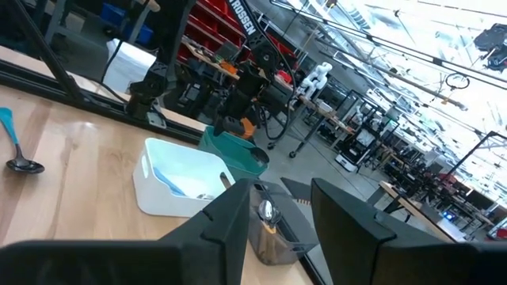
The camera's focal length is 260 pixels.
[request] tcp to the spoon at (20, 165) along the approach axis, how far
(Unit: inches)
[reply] 9.6 inches
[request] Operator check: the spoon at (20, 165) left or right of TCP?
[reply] left
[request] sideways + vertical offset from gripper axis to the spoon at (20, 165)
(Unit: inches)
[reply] left by 14.1 inches and down by 4.2 inches
